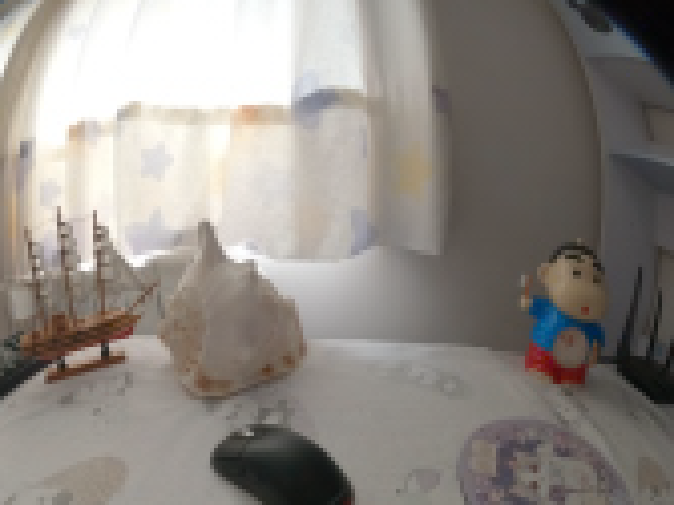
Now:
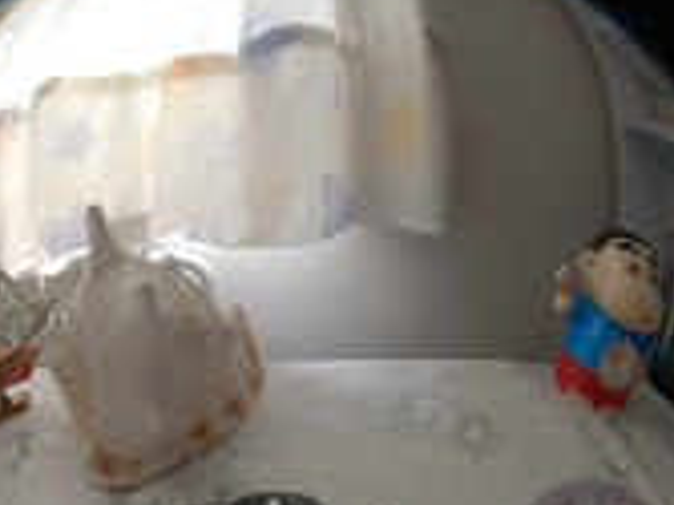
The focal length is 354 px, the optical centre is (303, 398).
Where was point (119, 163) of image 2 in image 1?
[191, 184]
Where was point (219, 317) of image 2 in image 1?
[283, 300]
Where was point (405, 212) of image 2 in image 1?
[413, 237]
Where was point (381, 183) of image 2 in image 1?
[396, 214]
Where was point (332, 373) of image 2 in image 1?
[354, 348]
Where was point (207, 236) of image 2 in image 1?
[264, 249]
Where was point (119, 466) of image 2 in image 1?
[213, 385]
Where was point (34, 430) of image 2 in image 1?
[135, 370]
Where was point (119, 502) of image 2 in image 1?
[213, 405]
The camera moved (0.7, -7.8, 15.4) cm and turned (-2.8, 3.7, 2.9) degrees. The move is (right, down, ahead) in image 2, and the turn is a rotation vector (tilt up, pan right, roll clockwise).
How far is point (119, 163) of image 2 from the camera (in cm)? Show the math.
In image 1: (191, 184)
Lens distortion: too large to triangulate
Estimated depth ≈ 42.1 cm
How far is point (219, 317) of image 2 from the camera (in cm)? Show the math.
In image 1: (283, 300)
Lens distortion: small
Corrected for the turn = (283, 300) rotated by (2.8, -3.7, -2.9) degrees = (254, 282)
Shift in x = 254 − 219 = 35 px
Pixels from centre = 254 − 303 = -49 px
Depth = (focal length × move right − pixels from centre × move ahead) ÷ shift = (354 × 0.7 − (-49) × 15.4) ÷ 35 = (247.8 − (-754.6)) ÷ 35 = 1002.4 ÷ 35 = 28.6 cm
